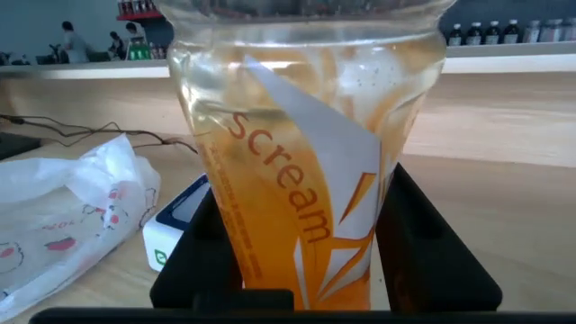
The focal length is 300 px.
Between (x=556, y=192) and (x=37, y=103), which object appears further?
(x=37, y=103)

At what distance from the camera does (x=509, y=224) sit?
0.34m

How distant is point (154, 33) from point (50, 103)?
1855 mm

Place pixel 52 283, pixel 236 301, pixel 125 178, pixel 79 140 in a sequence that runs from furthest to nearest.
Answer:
pixel 79 140
pixel 125 178
pixel 52 283
pixel 236 301

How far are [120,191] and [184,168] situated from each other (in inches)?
6.64

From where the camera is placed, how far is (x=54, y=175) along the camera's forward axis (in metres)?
0.47

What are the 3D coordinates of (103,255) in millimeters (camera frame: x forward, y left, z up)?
(318, 200, -97)

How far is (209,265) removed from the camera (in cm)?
7.4

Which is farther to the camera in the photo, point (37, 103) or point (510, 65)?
point (37, 103)

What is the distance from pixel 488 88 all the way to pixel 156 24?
2.59 m

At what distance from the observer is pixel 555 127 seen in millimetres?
411

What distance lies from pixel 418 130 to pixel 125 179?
463 mm

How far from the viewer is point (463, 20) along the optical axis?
1.62 meters

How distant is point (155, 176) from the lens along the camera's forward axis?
1.459ft

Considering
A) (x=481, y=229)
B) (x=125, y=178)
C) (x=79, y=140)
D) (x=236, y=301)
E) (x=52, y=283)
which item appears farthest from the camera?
(x=79, y=140)

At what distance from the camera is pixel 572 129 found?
0.40 metres

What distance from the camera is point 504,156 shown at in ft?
1.50

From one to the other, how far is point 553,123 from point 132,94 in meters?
0.81

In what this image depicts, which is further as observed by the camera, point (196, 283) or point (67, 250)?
point (67, 250)

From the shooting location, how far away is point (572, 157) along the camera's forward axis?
16.65 inches

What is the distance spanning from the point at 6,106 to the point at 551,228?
1393mm

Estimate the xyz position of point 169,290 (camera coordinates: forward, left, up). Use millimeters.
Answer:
(68, 27, -29)

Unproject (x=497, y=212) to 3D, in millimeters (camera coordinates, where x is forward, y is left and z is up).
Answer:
(361, -261, -57)
